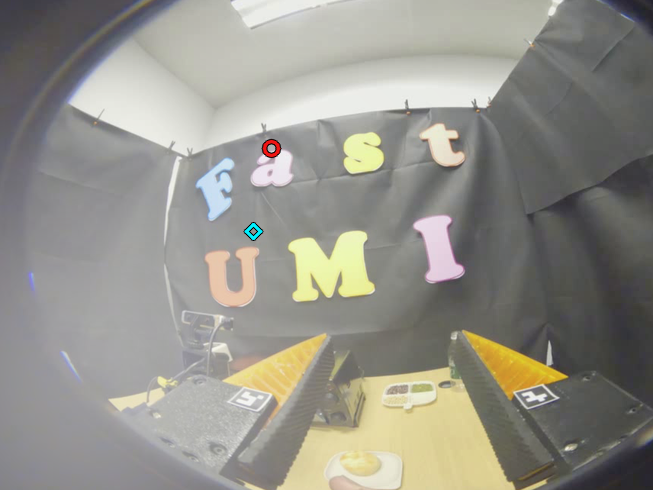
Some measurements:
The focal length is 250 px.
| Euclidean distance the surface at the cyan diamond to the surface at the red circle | 21.5 inches |
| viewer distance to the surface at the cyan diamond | 45.7 inches |
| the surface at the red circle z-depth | 50.0 inches |
